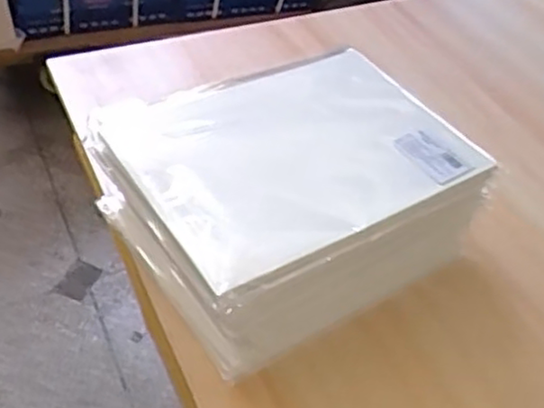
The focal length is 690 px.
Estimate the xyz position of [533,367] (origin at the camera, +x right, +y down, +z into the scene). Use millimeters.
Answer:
(216, 135, 565)

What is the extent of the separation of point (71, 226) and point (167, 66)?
0.955 metres

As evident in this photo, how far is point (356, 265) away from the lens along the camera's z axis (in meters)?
0.521

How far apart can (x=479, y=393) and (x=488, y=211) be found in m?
0.195

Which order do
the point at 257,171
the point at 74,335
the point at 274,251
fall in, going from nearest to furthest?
1. the point at 274,251
2. the point at 257,171
3. the point at 74,335

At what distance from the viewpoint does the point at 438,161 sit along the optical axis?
54.6cm

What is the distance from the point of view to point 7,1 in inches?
67.88

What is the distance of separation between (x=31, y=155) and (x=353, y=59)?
4.597ft

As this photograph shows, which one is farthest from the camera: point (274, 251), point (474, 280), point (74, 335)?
point (74, 335)

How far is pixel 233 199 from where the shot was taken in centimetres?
50.0

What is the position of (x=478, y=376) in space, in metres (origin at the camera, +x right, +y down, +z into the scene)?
(0.165, 0.138, 0.546)

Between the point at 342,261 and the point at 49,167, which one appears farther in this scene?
the point at 49,167

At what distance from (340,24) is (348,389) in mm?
539

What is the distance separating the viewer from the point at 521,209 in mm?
686

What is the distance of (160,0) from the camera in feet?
6.243

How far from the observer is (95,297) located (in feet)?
5.090

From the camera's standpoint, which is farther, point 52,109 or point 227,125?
point 52,109

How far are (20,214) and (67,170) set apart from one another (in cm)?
17.3

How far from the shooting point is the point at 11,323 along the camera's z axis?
1489mm

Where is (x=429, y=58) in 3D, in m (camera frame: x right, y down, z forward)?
(0.199, -0.185, 0.865)

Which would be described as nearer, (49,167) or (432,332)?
(432,332)

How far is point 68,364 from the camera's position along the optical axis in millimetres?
1421

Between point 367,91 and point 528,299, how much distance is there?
23.8 cm
